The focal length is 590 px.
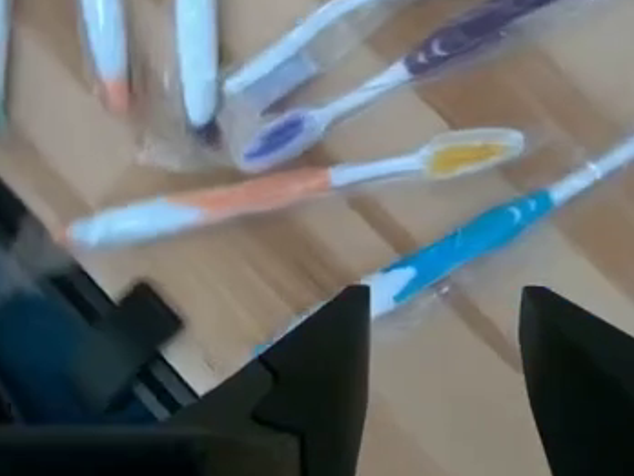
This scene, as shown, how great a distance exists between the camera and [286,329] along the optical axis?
0.723ft

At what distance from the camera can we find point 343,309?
9.4 centimetres

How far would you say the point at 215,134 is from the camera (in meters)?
0.217

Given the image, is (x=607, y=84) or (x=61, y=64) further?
(x=61, y=64)

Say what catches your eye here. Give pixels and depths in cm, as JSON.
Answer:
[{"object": "blue-handled toothbrush", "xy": [538, 216], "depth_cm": 18.1}]

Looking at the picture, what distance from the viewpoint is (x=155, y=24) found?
0.221 meters

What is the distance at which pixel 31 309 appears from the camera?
0.256 metres

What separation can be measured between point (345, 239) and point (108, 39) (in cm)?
11.4

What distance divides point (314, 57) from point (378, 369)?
110mm

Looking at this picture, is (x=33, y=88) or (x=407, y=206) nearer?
(x=407, y=206)

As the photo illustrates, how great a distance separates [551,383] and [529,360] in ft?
0.035

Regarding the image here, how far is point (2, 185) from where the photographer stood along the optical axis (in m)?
0.255

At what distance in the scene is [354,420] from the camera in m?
0.089

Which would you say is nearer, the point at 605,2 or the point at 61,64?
the point at 605,2

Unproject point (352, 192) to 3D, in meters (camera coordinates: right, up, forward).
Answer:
(0.013, 0.016, 0.203)

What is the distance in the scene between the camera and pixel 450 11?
0.183 m

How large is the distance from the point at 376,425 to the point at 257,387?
15.5 cm

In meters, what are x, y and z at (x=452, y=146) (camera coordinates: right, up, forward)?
(0.043, 0.029, 0.184)
